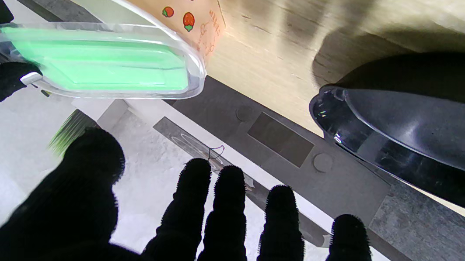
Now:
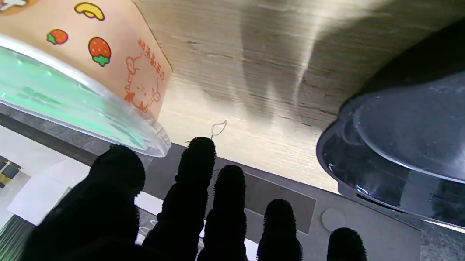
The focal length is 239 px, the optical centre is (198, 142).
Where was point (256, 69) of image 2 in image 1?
[285, 46]
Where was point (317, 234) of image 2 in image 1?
[307, 169]
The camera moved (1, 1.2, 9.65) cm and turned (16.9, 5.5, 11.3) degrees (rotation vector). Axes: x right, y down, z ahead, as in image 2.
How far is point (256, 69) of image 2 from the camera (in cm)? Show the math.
Same point in image 1: (285, 46)
Lens distortion: small
Corrected for the turn = (285, 46) rotated by (-16.9, -5.5, -11.3) degrees = (243, 111)
Parallax in y = 111 - 69 = 42 px
Pixels from centre = 111 - 142 = -31 px
Depth = (focal length * move down - pixels from centre * move ahead) / parallax = (239 * 1.2 - (-31) * 9.65) / 42 = (286.8 - (-299.15)) / 42 = 585.95 / 42 = 14.0 cm
